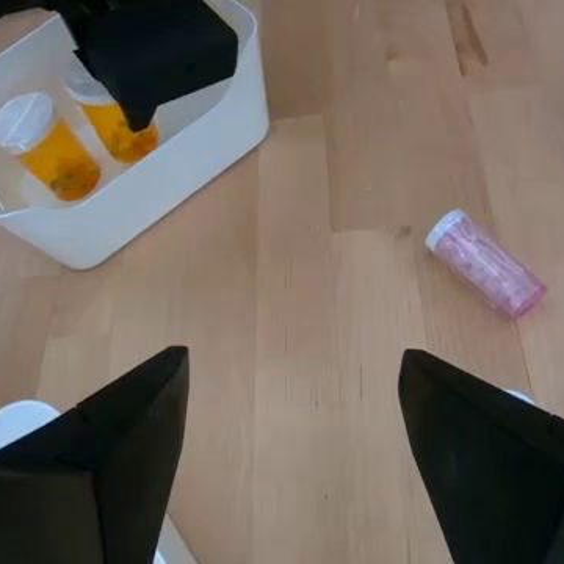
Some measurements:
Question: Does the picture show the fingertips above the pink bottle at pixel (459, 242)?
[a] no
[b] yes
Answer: a

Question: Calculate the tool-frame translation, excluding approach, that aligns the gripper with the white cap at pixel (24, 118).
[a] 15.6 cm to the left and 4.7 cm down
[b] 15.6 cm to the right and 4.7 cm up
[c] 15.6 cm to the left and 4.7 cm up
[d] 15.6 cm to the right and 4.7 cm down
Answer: c

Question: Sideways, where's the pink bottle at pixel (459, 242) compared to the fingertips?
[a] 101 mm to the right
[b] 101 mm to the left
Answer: a

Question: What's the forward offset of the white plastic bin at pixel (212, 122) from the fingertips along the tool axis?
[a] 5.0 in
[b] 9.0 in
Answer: b

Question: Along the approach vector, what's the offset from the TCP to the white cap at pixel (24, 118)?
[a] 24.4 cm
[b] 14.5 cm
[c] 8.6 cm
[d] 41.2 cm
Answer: a

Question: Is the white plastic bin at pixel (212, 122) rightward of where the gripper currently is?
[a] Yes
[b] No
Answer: b

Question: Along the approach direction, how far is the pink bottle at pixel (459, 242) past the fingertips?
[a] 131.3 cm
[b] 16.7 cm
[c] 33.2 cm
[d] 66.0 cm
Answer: b

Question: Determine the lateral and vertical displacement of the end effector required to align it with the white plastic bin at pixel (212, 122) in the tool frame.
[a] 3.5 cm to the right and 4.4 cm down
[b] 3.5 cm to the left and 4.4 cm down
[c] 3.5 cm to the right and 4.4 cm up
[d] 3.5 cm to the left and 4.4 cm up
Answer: d

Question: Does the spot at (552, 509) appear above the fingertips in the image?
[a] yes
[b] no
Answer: b

